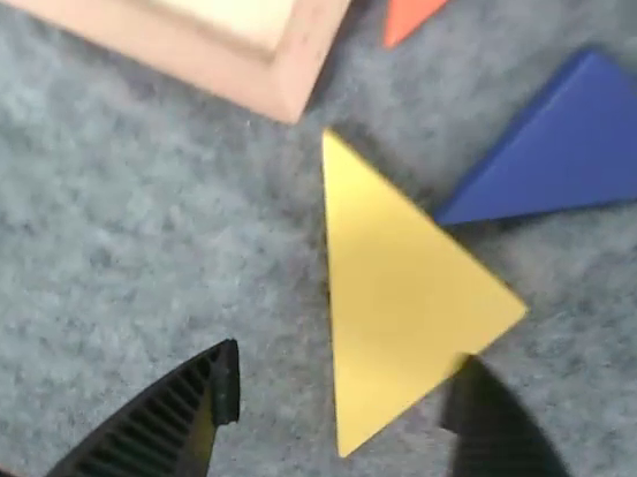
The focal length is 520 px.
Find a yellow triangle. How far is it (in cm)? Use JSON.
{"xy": [415, 304], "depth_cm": 13.1}
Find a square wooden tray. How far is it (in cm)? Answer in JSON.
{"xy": [253, 52], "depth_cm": 11.3}
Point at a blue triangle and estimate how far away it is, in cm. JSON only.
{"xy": [566, 154], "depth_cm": 12.0}
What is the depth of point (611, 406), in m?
0.158
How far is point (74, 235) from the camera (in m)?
0.139
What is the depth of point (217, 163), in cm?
12.9
